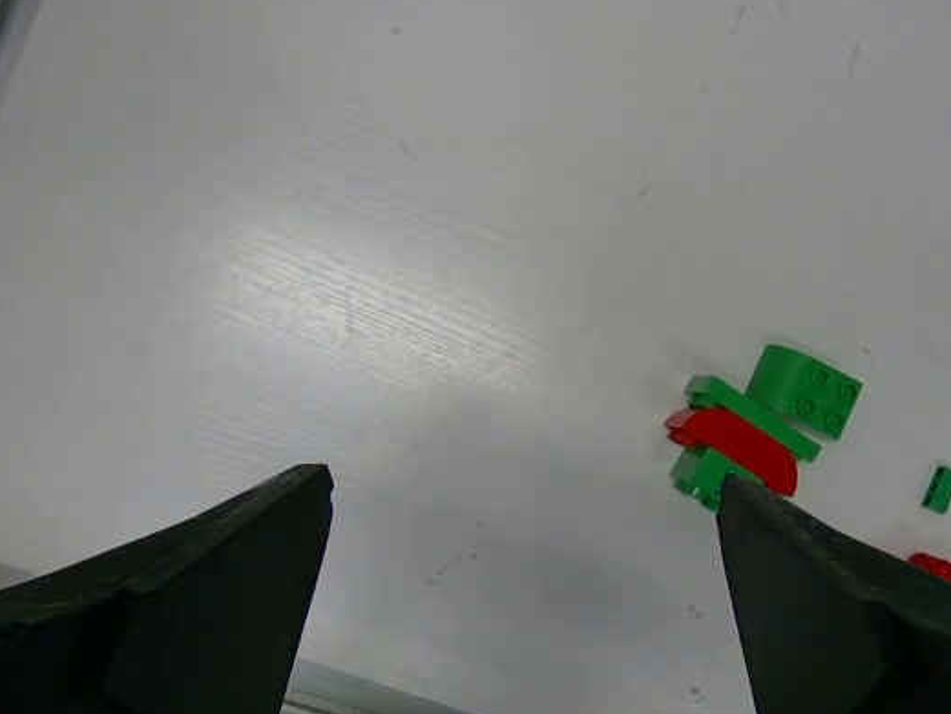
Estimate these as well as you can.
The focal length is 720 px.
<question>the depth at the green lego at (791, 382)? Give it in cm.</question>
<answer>34.6 cm.</answer>
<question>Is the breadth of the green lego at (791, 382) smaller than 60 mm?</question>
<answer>Yep.</answer>
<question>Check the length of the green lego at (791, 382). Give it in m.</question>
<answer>0.050 m.</answer>
